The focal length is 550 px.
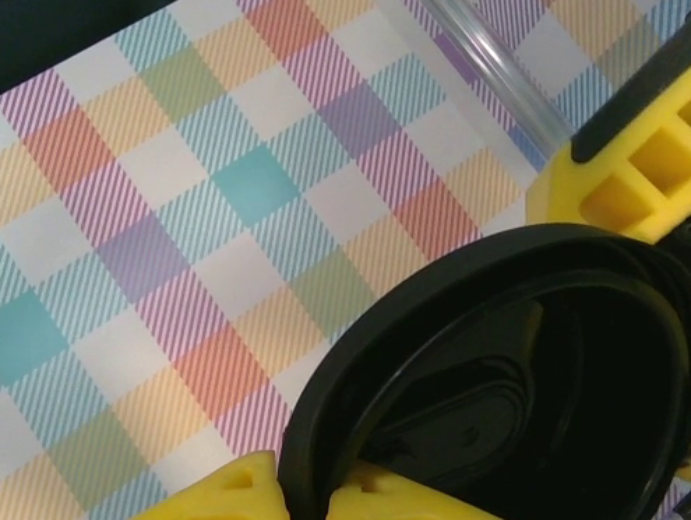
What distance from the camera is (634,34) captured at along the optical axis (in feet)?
2.15

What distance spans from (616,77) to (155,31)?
60.9 centimetres

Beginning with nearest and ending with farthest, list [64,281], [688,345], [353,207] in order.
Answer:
[688,345], [64,281], [353,207]

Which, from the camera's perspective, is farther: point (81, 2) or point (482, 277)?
point (81, 2)

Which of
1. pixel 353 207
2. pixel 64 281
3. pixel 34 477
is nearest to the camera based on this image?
pixel 34 477

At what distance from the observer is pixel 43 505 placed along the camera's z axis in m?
0.60

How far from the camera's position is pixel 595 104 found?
753mm

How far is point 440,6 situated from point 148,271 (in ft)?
1.88

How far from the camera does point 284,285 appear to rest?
28.06 inches

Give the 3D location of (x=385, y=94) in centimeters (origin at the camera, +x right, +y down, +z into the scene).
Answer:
(5.7, -23.8, 80.6)

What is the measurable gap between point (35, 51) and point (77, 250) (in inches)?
90.01

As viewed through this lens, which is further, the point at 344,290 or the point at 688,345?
the point at 344,290

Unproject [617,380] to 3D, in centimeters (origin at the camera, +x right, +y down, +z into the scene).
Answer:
(5.6, 2.5, 11.6)

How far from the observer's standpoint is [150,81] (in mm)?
743

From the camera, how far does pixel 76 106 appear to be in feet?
2.35

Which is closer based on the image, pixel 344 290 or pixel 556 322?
pixel 556 322

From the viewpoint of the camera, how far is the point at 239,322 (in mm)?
691

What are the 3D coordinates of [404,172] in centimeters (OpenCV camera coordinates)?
(8.1, -12.2, 78.2)

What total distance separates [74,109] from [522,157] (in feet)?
2.07

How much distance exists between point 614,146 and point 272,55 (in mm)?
747

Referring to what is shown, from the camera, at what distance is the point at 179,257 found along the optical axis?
0.70 meters

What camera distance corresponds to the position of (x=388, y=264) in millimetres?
745

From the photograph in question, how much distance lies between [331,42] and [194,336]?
1.523 feet
